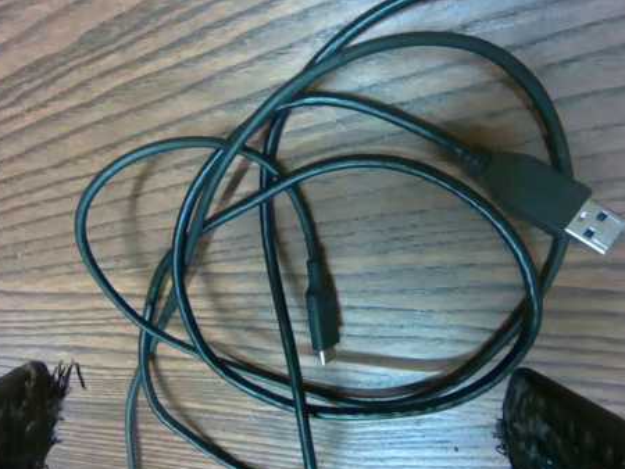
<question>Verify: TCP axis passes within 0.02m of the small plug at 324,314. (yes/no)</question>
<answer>No.</answer>
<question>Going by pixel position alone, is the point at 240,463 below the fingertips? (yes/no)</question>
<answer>Yes.</answer>
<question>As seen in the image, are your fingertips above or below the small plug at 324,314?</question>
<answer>Below.</answer>
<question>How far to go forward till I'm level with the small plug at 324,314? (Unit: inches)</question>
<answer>2.9in.</answer>
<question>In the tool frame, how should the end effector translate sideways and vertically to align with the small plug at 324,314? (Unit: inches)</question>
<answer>0.5in right, 1.3in down.</answer>
